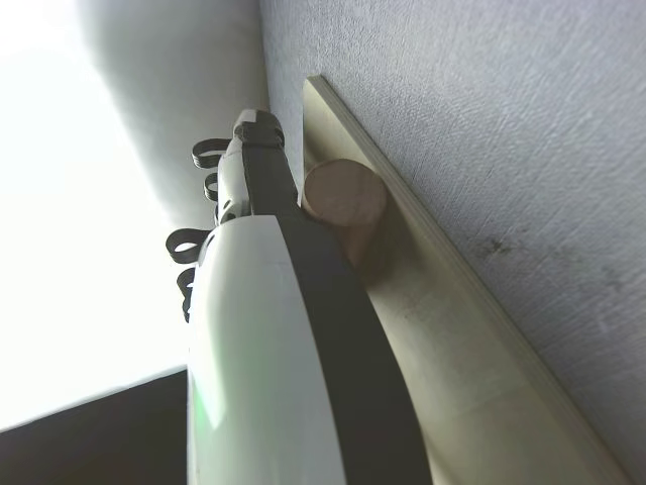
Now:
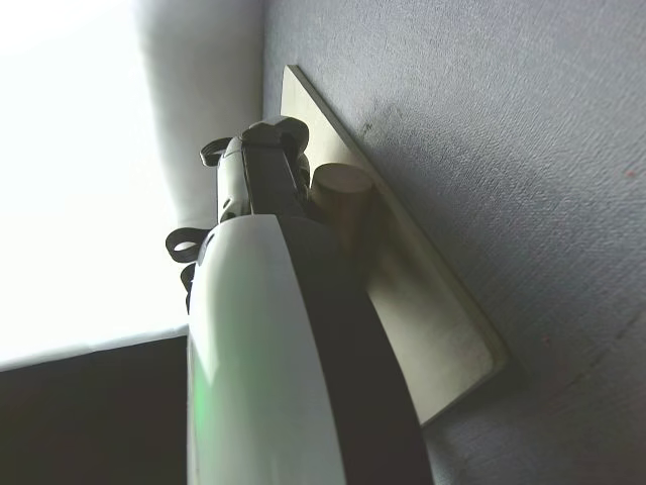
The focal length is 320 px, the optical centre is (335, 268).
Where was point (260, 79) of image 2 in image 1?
[263, 76]
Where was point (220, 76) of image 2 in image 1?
[209, 81]
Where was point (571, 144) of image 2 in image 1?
out of view
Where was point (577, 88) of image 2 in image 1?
out of view
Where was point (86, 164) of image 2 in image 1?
[67, 215]
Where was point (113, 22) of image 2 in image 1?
[48, 36]
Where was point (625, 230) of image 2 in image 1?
out of view
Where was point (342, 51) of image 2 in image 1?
[425, 82]
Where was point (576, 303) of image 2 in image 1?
out of view
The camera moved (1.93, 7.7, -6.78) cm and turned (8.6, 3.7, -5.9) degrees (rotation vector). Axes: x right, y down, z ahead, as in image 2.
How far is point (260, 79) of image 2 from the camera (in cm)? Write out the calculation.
Match in image 1: (263, 76)
Lens distortion: small
Corrected for the turn = (263, 76) rotated by (-8.6, -3.7, 5.9) degrees = (264, 127)
Parallax in y = 127 - 79 = 48 px
Pixels from centre = 127 - 268 = -141 px
Depth = (focal length * move down - pixels from centre * move ahead) / parallax = (320 * 7.7 - (-141) * (-6.78)) / 48 = (2464 - 955.98) / 48 = 1508.02 / 48 = 31.4 cm
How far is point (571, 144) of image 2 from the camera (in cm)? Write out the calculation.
Match in image 1: out of view, so can't triangulate
Estimated depth ~ 7.3 cm
